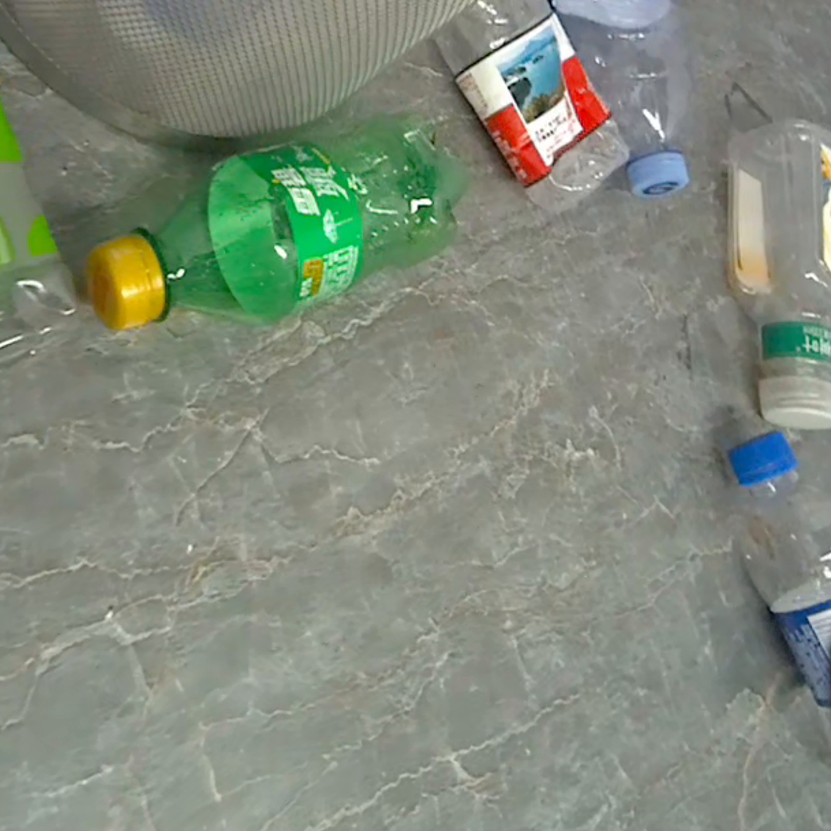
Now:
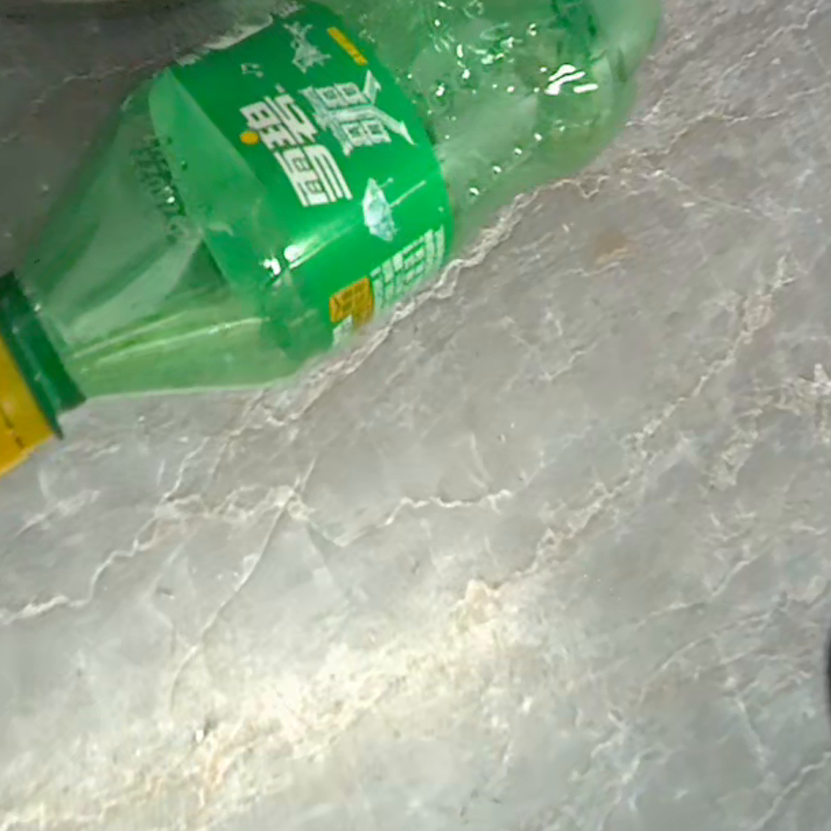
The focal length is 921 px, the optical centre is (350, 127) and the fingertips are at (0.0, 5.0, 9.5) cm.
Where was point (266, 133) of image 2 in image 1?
[283, 180]
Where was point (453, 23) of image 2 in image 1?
[369, 154]
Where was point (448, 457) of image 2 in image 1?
[343, 430]
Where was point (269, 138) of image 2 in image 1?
[285, 182]
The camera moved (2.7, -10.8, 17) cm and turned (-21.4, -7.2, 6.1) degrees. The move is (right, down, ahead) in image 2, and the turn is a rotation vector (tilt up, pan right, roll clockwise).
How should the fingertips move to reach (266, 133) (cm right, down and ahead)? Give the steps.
Match in image 1: (283, 180)
Lens distortion: small
Without the rotation = (283, 180) rotated by (21.4, 7.2, -6.1) degrees = (387, -173)
Parallax in y = -173 − 133 = -306 px
Pixels from centre = -173 − 127 = -300 px
Depth = (focal length × move down − pixels from centre × move ahead) / parallax = (921 × (-10.8) − (-300) × 17) / (-306) = (-9946.8 − (-5100)) / (-306) = -4846.8 / (-306) = 15.8 cm
Right of the camera = (x − centre x) × depth / focal length = (266 − 350) × 15.8 / 921 = -1.4 cm
Down from the camera = (y − centre y) × depth / focal length = (133 − 127) × 15.8 / 921 = 0.1 cm
Offset = (right, down, depth) − fingertips = (-1.4, 0.1, 15.8) − (0.0, 5.0, 9.5) = (-1.4, -4.9, 6.3) cm
Between the fingers? no
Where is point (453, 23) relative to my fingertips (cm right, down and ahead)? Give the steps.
Match in image 1: (369, 154)
Lens distortion: small
Without the rotation = (369, 154) rotated by (21.4, 7.2, -6.1) degrees = (475, -214)
Parallax in y = -214 − 23 = -237 px
Pixels from centre = -214 − 127 = -341 px
Depth = (focal length × move down − pixels from centre × move ahead) / parallax = (921 × (-10.8) − (-341) × 17) / (-237) = (-9946.8 − (-5797)) / (-237) = -4149.8 / (-237) = 17.5 cm
Right of the camera ≈ 2.0 cm
Down from the camera ≈ -1.8 cm
Offset = (right, down, depth) − fingertips = (2.0, -1.8, 17.5) − (0.0, 5.0, 9.5) = (2.0, -6.8, 8.0) cm
Between the fingers? no
